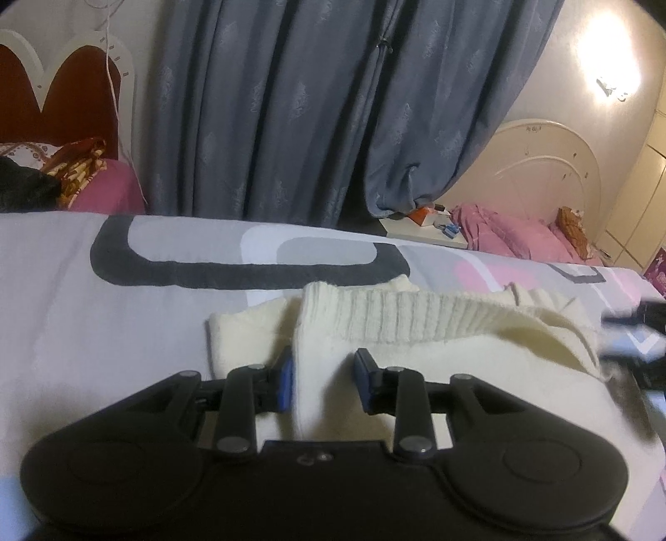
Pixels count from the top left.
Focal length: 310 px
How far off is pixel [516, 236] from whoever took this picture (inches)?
About 50.1 inches.
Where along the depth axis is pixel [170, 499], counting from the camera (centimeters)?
The camera is 4.4 centimeters from pixel [170, 499].
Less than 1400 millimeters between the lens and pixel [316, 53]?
Yes
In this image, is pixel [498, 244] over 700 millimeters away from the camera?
Yes
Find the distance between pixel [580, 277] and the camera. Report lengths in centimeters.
41.0 centimeters or so.
